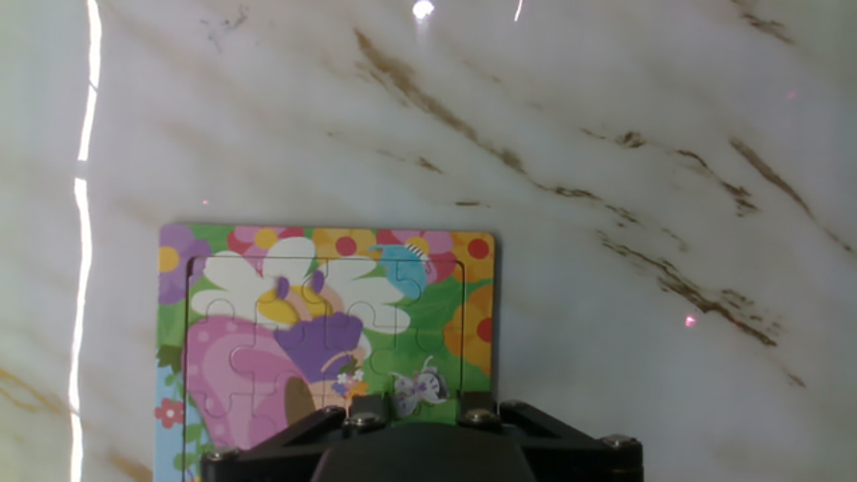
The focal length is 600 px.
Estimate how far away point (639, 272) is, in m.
0.269
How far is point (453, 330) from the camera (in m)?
0.265
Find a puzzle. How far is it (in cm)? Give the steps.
Location: (328, 340)
Opposite edges: (158, 352), (490, 360)
Size in the image = √((490 − 158)² + (360 − 352)²) = 332 px
Physical size ≈ 14.7 cm
Depth = focal length × physical size / size in the image = 600 × 14.7 / 332 = 26.6 cm
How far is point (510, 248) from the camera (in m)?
0.270
